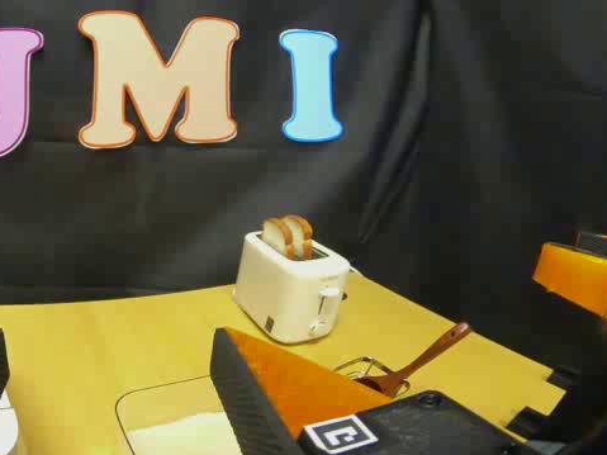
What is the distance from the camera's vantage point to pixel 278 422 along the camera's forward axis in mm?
97

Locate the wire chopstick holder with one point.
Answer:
(364, 364)

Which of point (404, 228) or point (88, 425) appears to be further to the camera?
point (404, 228)

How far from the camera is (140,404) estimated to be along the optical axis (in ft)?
1.543

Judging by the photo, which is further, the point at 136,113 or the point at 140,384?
the point at 136,113

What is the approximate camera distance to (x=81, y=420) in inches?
16.19

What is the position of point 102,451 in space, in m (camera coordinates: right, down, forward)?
(-0.187, 0.314, 0.373)

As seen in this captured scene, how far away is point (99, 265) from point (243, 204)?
0.340 metres

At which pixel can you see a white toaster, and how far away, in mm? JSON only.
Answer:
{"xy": [290, 285], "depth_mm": 609}

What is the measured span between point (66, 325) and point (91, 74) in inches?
20.73

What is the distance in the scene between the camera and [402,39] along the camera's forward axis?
32.90 inches

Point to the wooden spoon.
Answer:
[439, 346]

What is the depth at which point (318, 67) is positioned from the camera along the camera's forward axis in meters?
0.811

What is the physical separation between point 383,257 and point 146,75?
0.699 m

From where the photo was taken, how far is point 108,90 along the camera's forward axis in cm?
62.9

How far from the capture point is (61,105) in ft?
1.966

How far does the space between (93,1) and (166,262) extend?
629 mm

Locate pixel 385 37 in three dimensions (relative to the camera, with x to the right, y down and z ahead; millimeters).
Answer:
(229, -455, 832)

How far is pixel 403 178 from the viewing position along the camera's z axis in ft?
3.016

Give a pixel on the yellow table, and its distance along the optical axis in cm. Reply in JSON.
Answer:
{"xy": [91, 341], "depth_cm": 57.5}
